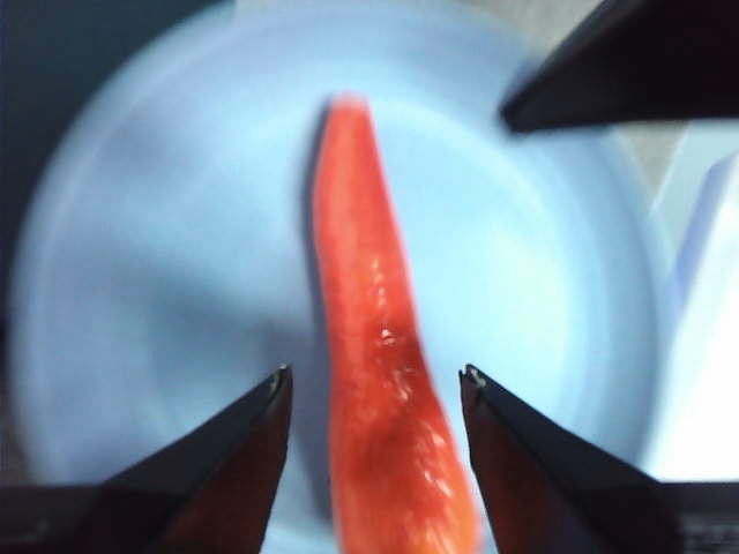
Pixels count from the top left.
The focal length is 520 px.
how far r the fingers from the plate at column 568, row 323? approximately 12.0 cm
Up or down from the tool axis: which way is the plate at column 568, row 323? down
